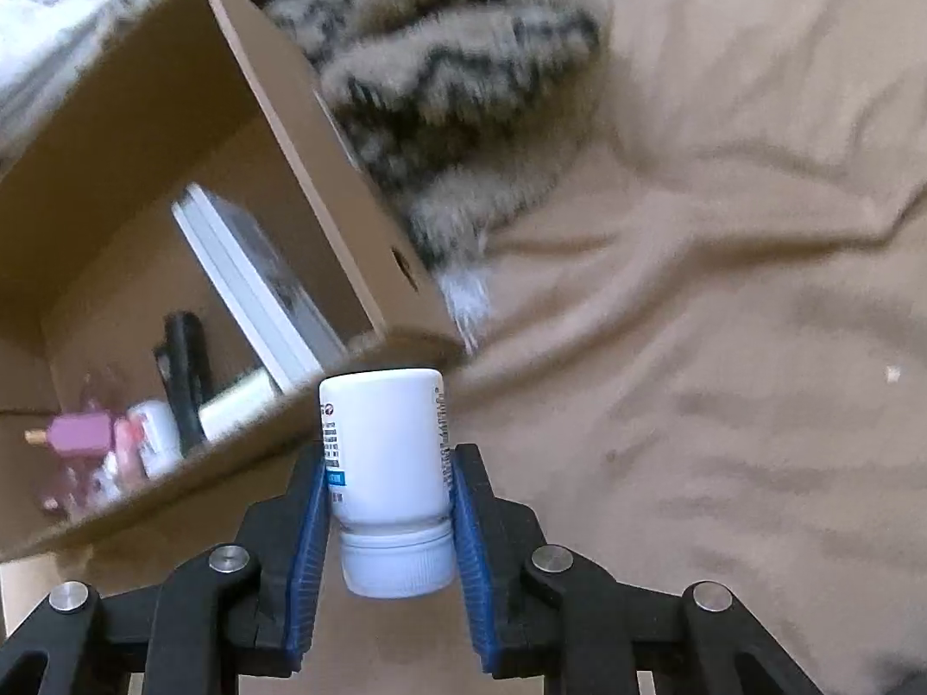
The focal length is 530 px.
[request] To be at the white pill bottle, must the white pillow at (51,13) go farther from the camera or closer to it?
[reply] closer
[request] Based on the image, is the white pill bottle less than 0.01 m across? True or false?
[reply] false
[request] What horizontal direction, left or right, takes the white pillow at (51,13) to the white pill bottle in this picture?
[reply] right
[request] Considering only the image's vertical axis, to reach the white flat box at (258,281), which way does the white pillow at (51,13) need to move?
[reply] down
